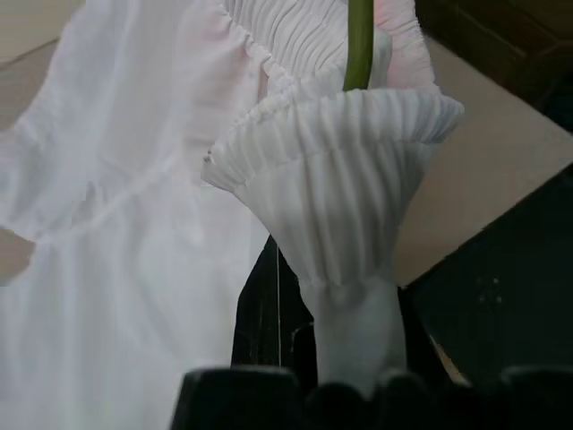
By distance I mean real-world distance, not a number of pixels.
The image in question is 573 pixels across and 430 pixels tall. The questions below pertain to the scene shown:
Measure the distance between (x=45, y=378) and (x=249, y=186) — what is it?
0.22 m

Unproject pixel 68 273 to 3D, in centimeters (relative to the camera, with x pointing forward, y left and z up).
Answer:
(22.9, 14.0, -3.9)

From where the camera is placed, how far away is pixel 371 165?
5.9 centimetres

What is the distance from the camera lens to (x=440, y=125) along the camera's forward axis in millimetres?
63

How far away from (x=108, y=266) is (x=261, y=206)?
0.20 meters

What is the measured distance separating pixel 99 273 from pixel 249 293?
19.0 cm

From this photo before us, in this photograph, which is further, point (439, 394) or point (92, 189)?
point (92, 189)

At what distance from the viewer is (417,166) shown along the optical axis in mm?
64

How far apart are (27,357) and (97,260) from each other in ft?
0.22

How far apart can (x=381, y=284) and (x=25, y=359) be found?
23.9 cm

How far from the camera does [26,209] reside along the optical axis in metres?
0.25

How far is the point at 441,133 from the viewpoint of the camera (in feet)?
0.21

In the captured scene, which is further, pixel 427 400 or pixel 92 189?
pixel 92 189

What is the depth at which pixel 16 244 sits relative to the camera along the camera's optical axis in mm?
245

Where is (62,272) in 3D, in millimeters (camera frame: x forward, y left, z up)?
(230, 145, -39)

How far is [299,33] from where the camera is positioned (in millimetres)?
112

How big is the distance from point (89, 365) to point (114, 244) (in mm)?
73

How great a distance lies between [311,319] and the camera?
0.06m

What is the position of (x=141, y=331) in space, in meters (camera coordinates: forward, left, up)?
(0.203, 0.081, -0.068)

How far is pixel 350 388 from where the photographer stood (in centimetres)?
5.3

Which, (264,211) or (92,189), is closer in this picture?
(264,211)
